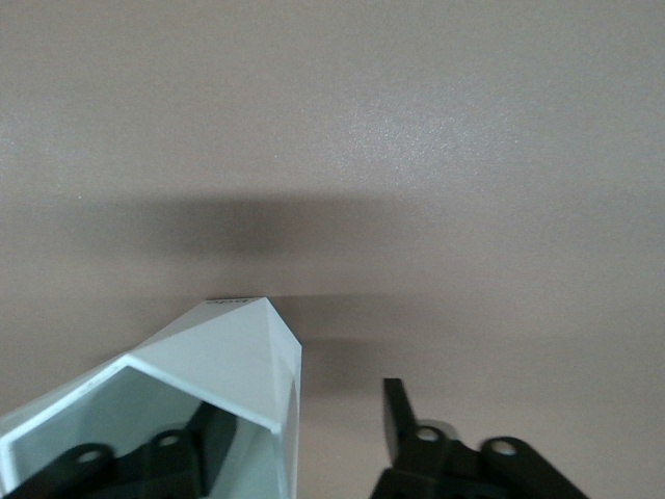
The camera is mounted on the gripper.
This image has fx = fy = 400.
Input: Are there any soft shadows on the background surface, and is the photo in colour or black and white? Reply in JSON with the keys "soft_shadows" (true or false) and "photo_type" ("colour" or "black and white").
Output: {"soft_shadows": true, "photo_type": "colour"}
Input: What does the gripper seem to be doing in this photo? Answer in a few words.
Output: Gripping or handling a white, hollow object
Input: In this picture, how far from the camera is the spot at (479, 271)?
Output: about 0.200 meters
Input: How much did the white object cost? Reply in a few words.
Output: Can't tell from the photo
